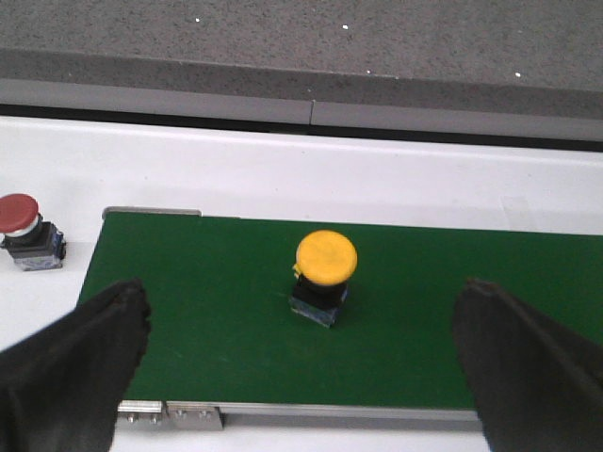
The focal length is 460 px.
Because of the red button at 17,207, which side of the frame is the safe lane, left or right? Right
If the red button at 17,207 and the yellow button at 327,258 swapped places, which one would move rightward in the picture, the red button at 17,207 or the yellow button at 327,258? The red button
